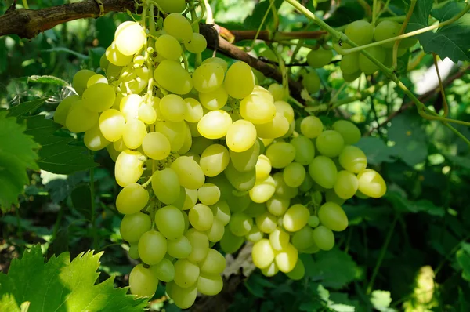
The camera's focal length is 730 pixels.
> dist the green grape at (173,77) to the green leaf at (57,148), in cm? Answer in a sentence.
From the green grape at (173,77) to the green leaf at (57,148) it is 9cm.
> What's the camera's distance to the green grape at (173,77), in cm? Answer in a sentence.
Measured from the camera, the green grape at (173,77) is 46cm away.
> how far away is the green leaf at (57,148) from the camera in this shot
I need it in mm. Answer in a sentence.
The green leaf at (57,148) sits 481mm from the camera.
